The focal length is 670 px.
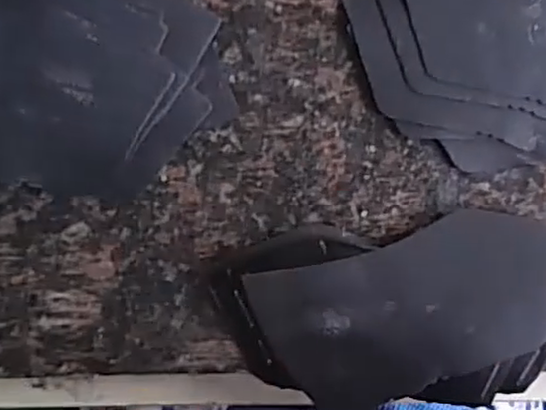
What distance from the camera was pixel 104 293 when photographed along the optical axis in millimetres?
288

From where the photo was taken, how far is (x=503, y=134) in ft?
0.920

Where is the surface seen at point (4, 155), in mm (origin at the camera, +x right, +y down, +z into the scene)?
(-103, -20, 280)

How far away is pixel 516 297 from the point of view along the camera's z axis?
0.913 ft

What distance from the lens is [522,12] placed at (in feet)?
0.906

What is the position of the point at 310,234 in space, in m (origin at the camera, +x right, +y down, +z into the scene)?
(0.016, 0.012, 0.280)

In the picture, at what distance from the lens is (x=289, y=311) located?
28.1cm

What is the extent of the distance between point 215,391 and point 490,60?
19.5cm

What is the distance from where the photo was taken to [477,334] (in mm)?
278

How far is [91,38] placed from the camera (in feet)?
0.892

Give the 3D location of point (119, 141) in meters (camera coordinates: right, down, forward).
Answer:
(-0.058, -0.025, 0.271)

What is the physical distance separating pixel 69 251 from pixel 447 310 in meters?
0.158

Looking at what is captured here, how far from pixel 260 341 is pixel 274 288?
24mm

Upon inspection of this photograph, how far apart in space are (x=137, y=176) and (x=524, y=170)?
0.165 m

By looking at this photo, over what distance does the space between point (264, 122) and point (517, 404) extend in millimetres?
259

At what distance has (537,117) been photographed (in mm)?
279

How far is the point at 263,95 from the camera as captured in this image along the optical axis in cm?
28.5

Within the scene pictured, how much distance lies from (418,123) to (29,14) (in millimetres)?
159
